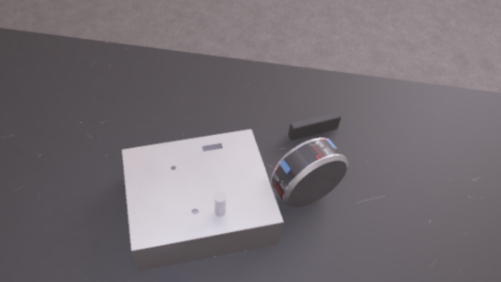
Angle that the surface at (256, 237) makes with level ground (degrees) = 90
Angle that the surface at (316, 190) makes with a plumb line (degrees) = 0
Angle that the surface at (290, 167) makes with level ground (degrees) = 46
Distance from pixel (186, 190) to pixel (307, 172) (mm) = 132
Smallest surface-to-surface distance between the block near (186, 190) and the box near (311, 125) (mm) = 62
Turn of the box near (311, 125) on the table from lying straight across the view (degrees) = 20
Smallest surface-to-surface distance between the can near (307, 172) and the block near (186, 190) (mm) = 5
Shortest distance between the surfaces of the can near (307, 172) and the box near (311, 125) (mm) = 62
